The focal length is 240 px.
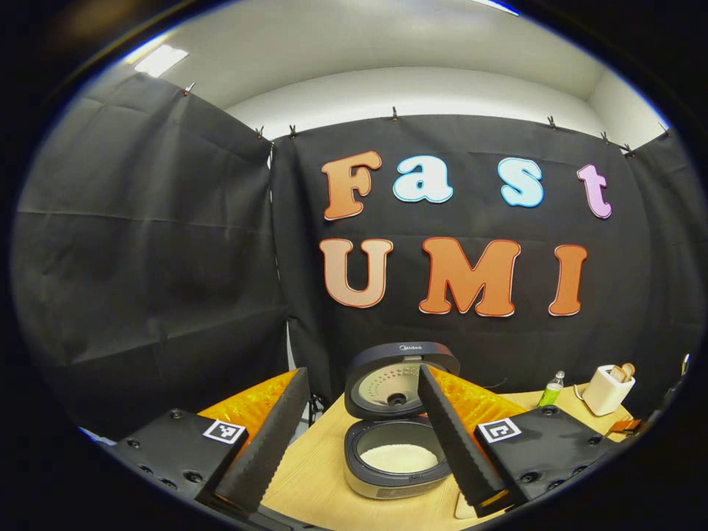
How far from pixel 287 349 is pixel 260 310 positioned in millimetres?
328

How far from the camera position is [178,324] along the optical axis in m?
0.569

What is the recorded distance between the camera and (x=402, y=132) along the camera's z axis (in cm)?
88.4

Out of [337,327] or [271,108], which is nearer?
[337,327]

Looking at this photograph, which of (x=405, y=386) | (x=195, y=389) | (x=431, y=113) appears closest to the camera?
(x=405, y=386)

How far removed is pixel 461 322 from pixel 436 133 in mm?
898

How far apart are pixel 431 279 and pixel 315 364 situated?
0.764 metres

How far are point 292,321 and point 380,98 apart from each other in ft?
4.527

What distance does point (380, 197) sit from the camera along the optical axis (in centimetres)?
92.7

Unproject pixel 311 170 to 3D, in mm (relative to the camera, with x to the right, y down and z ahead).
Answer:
(-207, -520, 1044)

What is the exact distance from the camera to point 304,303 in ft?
3.594

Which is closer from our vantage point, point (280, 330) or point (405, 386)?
point (405, 386)

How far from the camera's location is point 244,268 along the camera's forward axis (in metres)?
0.902

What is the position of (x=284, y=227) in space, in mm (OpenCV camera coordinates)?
(-335, -207, 1084)

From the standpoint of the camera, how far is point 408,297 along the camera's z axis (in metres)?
0.881

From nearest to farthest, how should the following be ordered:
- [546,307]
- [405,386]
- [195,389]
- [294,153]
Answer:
1. [405,386]
2. [195,389]
3. [546,307]
4. [294,153]

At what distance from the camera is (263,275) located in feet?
3.319

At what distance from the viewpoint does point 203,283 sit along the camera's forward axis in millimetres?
698

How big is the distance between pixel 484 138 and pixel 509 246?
53.7cm

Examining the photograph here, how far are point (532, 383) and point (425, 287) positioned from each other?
2.300ft

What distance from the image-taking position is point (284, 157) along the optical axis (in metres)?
1.089

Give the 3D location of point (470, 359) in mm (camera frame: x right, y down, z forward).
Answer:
(460, 422, 781)

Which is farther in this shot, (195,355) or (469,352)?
(469,352)
